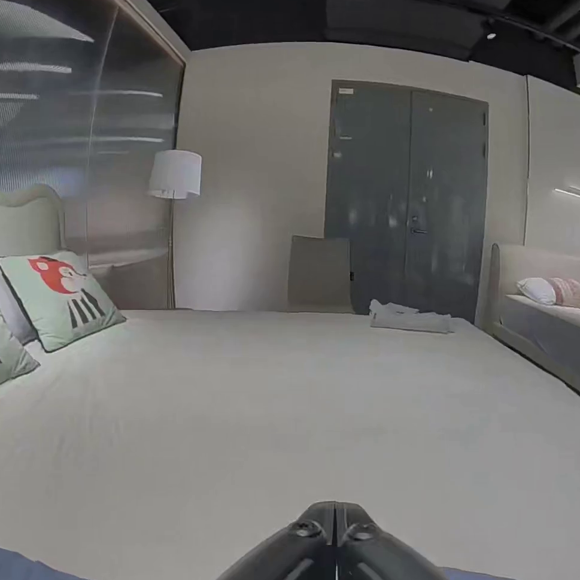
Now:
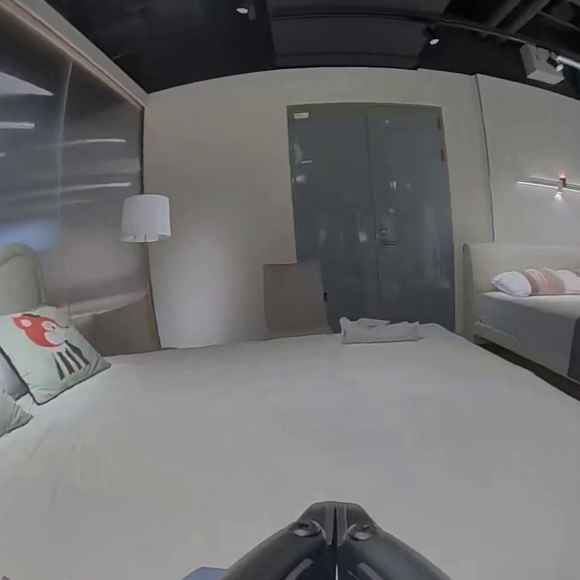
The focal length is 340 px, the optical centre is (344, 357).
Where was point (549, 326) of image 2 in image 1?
[571, 338]
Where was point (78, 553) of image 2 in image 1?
[81, 526]
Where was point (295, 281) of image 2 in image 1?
[323, 256]
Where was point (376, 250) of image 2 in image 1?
[405, 237]
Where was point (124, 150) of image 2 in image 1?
[160, 105]
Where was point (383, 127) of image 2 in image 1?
[428, 114]
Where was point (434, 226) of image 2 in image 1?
[467, 221]
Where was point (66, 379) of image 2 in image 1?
[79, 328]
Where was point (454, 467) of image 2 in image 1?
[494, 470]
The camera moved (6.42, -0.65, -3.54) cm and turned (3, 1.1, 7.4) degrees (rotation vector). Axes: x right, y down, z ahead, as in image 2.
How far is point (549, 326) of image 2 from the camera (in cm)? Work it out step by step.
In image 1: (571, 338)
Lens distortion: too large to triangulate
Estimated depth ~ 187.1 cm
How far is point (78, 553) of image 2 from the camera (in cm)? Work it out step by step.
In image 1: (81, 526)
Lens distortion: too large to triangulate
Estimated depth ~ 29.6 cm
